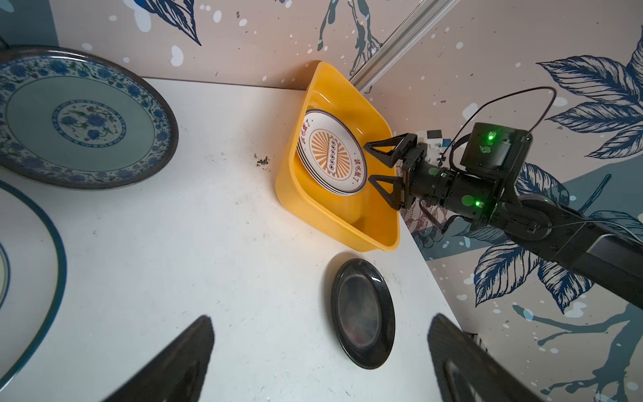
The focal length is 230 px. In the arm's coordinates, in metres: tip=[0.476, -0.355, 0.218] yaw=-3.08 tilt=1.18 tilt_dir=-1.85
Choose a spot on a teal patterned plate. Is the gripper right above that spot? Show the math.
Teal patterned plate: at (90, 130)
Spot straight below the gripper: (191, 346)
Error right in the image ≈ -0.150 m
Error up in the image ≈ 0.175 m
Image right, in the arm's axes = (cos(yaw), sin(yaw)) = (cos(-3.08), sin(-3.08)) = (-0.998, -0.062)
Image up, in the arm's axes = (-sin(yaw), cos(yaw)) = (0.062, -0.998)
Move = error right * image right + error up * image up = -0.150 * (-0.998, -0.062) + 0.175 * (0.062, -0.998) = (0.161, -0.165) m
New position = tip + move = (0.476, -0.355) + (0.161, -0.165) = (0.637, -0.520) m
Length of the move = sqrt(0.161^2 + (-0.165)^2) = 0.231 m
Lined up (within 0.02 m)? 0.231 >= 0.02, so no
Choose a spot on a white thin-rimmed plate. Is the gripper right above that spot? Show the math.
White thin-rimmed plate: at (331, 155)
Spot straight below the gripper: (191, 346)
Error right in the image ≈ 0.165 m
Error up in the image ≈ 0.307 m
Image right, in the arm's axes = (cos(yaw), sin(yaw)) = (cos(-3.08), sin(-3.08)) = (-0.998, -0.062)
Image up, in the arm's axes = (-sin(yaw), cos(yaw)) = (0.062, -0.998)
Move = error right * image right + error up * image up = 0.165 * (-0.998, -0.062) + 0.307 * (0.062, -0.998) = (-0.146, -0.317) m
New position = tip + move = (0.476, -0.355) + (-0.146, -0.317) = (0.330, -0.672) m
Length of the move = sqrt((-0.146)^2 + (-0.317)^2) = 0.349 m
Lined up (within 0.02 m)? 0.349 >= 0.02, so no
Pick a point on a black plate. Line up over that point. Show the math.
Black plate: at (360, 299)
Spot straight below the gripper: (191, 346)
Error right in the image ≈ 0.243 m
Error up in the image ≈ 0.067 m
Image right, in the arm's axes = (cos(yaw), sin(yaw)) = (cos(-3.08), sin(-3.08)) = (-0.998, -0.062)
Image up, in the arm's axes = (-sin(yaw), cos(yaw)) = (0.062, -0.998)
Move = error right * image right + error up * image up = 0.243 * (-0.998, -0.062) + 0.067 * (0.062, -0.998) = (-0.238, -0.082) m
New position = tip + move = (0.476, -0.355) + (-0.238, -0.082) = (0.238, -0.437) m
Length of the move = sqrt((-0.238)^2 + (-0.082)^2) = 0.252 m
Lined up before the move (within 0.02 m)? 0.252 >= 0.02, so no
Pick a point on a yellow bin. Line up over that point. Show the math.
Yellow bin: at (327, 212)
Spot straight below the gripper: (191, 346)
Error right in the image ≈ 0.113 m
Error up in the image ≈ 0.147 m
Image right, in the arm's axes = (cos(yaw), sin(yaw)) = (cos(-3.08), sin(-3.08)) = (-0.998, -0.062)
Image up, in the arm's axes = (-sin(yaw), cos(yaw)) = (0.062, -0.998)
Move = error right * image right + error up * image up = 0.113 * (-0.998, -0.062) + 0.147 * (0.062, -0.998) = (-0.104, -0.154) m
New position = tip + move = (0.476, -0.355) + (-0.104, -0.154) = (0.372, -0.509) m
Length of the move = sqrt((-0.104)^2 + (-0.154)^2) = 0.186 m
Lined up before the move (within 0.02 m)? 0.186 >= 0.02, so no
